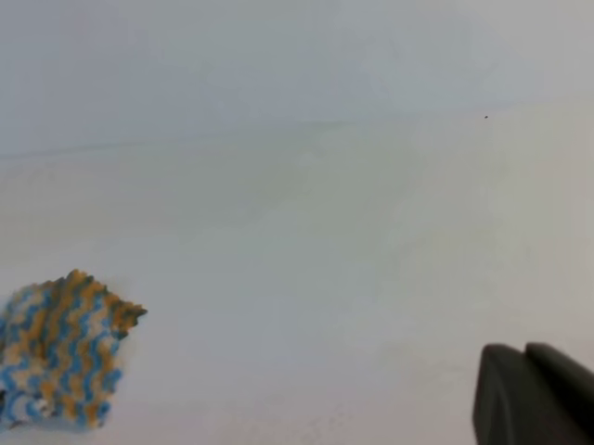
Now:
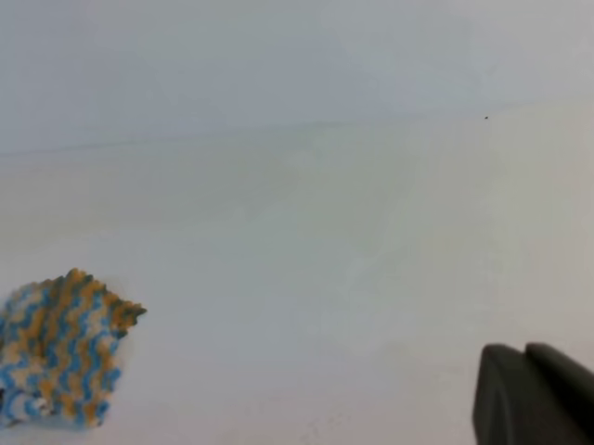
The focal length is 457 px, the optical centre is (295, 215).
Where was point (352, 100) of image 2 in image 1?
[352, 100]
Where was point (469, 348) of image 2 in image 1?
[469, 348]
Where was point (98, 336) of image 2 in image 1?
[99, 337]
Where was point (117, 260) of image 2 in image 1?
[118, 260]
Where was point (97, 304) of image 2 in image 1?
[98, 305]
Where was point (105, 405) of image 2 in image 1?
[106, 406]
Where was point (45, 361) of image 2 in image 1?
[47, 362]
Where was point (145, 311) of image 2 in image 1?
[145, 311]
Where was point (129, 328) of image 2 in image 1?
[130, 329]
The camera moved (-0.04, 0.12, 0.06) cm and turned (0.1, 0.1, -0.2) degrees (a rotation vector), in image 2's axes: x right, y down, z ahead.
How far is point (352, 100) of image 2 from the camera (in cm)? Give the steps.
In image 1: (352, 100)
Lens distortion: small
Corrected for the turn = (352, 100) rotated by (-0.1, -0.1, 0.2) degrees = (352, 101)
Parallax in y = 101 − 100 = 1 px, too small to triangulate
Estimated depth ≈ 51.5 cm
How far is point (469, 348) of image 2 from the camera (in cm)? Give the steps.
In image 1: (469, 348)
Lens distortion: small
Corrected for the turn = (469, 348) rotated by (-0.1, -0.1, 0.2) degrees = (468, 349)
Parallax in x = 468 − 469 = -1 px, too small to triangulate
Estimated depth ≈ 29.1 cm
